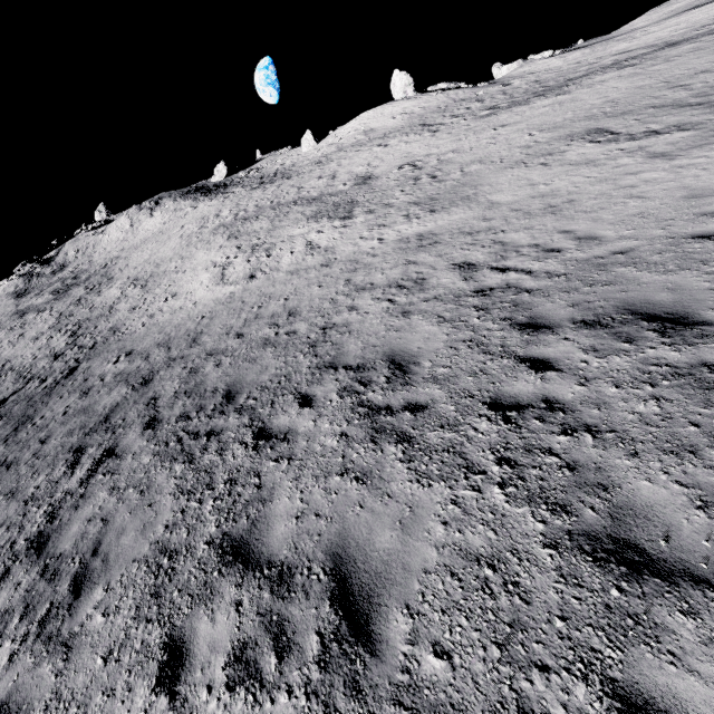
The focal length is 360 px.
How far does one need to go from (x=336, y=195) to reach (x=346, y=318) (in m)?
17.1

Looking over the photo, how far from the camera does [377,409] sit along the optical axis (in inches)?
233

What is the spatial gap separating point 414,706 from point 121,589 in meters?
4.01

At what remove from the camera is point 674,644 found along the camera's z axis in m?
2.49

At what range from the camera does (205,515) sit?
523cm

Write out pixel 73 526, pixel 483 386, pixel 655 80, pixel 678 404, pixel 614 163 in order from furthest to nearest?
pixel 655 80 > pixel 614 163 > pixel 73 526 > pixel 483 386 > pixel 678 404

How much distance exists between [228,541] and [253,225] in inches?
1016

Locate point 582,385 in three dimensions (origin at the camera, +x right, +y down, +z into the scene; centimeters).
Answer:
(303, 38, 479)

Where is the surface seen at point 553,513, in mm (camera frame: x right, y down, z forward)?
(1943, 1547, 3523)

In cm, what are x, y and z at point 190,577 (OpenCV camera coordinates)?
(-206, 273, 442)

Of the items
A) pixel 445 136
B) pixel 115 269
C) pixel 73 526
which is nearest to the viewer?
pixel 73 526

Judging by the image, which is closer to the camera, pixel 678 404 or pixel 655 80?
pixel 678 404

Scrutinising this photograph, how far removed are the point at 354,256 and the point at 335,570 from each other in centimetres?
1232

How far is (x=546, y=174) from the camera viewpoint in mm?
13180

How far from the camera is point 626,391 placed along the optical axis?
14.6 feet

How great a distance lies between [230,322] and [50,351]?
12545mm

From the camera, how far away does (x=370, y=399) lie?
621 cm

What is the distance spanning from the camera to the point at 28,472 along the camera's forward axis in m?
8.45

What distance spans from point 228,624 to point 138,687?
953 millimetres

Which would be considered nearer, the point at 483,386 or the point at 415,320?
the point at 483,386

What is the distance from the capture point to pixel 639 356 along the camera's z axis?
4.86m

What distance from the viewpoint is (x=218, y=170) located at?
56.5 metres
